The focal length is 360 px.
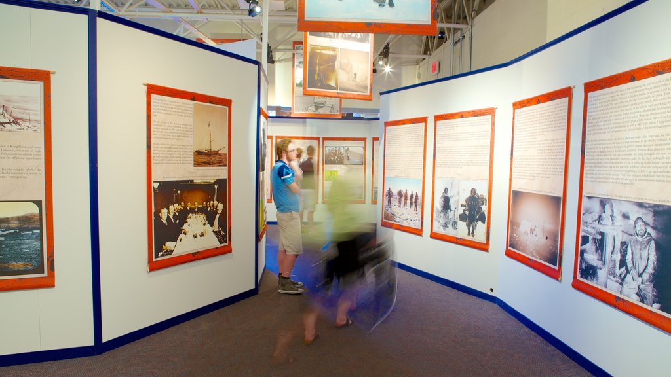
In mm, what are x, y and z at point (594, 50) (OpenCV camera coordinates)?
(2153, -1151, 2949)

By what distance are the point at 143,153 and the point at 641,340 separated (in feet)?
13.8

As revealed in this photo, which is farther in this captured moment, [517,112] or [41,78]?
[517,112]

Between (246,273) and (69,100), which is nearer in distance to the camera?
(69,100)

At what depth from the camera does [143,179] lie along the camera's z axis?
3.29 meters

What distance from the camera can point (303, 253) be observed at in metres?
6.45

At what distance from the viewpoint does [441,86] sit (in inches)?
204

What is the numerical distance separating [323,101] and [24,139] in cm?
672

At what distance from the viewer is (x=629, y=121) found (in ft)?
8.46

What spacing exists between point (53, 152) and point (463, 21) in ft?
31.0

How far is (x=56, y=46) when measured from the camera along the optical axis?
9.18 ft

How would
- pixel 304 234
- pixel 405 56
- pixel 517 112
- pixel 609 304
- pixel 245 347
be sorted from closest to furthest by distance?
pixel 609 304 < pixel 245 347 < pixel 517 112 < pixel 304 234 < pixel 405 56

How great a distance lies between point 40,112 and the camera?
2773mm

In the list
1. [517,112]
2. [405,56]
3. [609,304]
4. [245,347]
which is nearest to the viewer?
[609,304]

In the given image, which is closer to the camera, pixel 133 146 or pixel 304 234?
pixel 133 146

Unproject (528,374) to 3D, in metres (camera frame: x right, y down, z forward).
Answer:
(1.54, 1.48, 2.83)

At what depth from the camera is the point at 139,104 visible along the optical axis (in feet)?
10.6

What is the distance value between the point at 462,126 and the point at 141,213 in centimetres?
400

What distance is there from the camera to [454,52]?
984cm

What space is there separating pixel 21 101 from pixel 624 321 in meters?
4.79

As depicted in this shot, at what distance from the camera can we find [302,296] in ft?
14.6

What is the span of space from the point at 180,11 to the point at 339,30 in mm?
7092

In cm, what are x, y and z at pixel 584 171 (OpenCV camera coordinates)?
(211, -14, 302)
